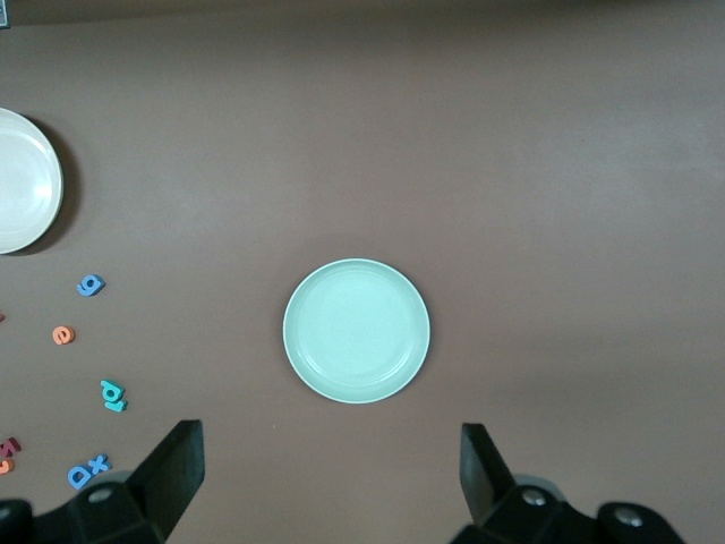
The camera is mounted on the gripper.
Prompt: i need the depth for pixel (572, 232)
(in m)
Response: 0.600 m

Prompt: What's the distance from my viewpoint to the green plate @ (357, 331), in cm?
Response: 61.3 cm

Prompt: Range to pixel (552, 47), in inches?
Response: 23.0 in

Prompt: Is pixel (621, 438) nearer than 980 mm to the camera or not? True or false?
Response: true

